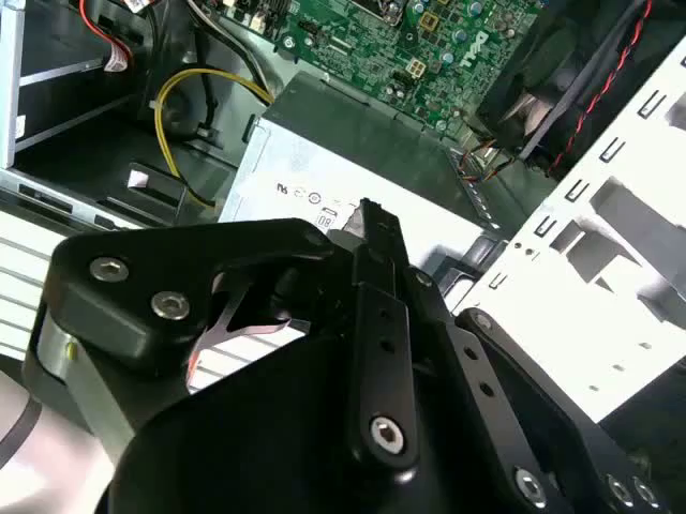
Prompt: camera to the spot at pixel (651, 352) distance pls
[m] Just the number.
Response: 0.476

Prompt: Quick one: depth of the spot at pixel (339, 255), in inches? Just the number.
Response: 4.9

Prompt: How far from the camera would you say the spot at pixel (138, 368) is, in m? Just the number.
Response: 0.073

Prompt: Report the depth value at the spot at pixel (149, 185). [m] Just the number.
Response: 0.226

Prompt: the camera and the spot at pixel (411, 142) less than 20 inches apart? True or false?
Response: true

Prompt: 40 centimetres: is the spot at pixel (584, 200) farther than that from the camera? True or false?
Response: false

